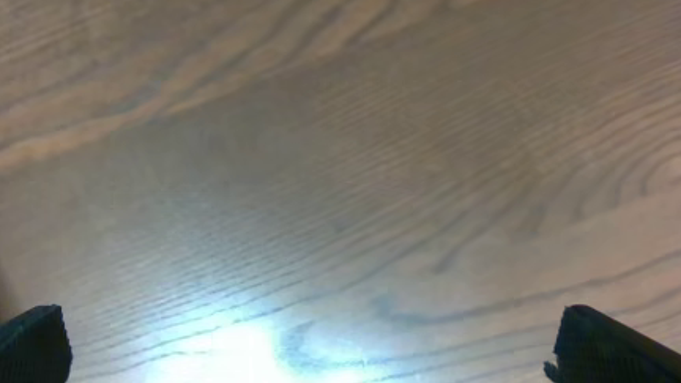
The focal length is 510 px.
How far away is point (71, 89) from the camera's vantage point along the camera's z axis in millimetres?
354

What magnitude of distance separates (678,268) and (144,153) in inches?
16.05

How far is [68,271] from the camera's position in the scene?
14.63 inches

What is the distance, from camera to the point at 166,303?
380 millimetres

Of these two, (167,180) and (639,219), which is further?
(639,219)

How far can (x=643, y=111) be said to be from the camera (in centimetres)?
38.4

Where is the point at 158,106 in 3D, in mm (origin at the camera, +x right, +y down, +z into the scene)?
(-132, -62, 360)

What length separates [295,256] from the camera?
1.252 ft

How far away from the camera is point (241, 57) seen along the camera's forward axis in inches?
14.13

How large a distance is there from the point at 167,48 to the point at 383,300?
9.59 inches

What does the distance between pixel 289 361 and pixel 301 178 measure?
0.139m

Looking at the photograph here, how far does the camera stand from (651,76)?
0.381 meters

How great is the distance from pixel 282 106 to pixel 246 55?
0.044 m

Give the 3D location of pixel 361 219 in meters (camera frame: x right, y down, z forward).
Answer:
(0.015, 0.020, 0.381)

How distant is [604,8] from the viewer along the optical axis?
1.220ft

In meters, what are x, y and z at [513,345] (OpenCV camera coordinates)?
(0.130, 0.116, 0.403)

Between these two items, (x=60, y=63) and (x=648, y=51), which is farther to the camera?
(x=648, y=51)

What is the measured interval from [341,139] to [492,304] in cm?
16.9

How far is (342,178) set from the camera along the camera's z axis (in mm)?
376

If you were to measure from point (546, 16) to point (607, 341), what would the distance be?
1.111 ft
